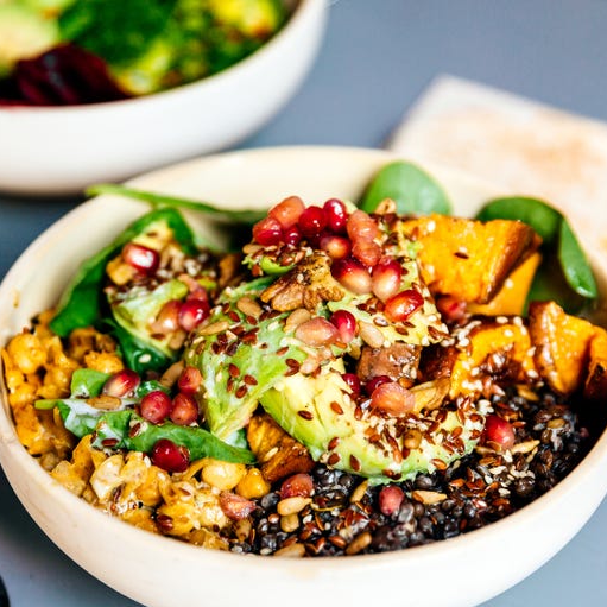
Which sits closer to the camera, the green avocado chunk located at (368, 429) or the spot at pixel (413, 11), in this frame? Looks like the green avocado chunk located at (368, 429).
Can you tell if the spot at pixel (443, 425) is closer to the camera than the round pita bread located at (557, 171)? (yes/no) yes
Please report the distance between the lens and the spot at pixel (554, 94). About 65.8 cm.
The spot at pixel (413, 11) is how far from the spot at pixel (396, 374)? Close to 27.9 cm.
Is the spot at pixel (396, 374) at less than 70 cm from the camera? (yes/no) yes
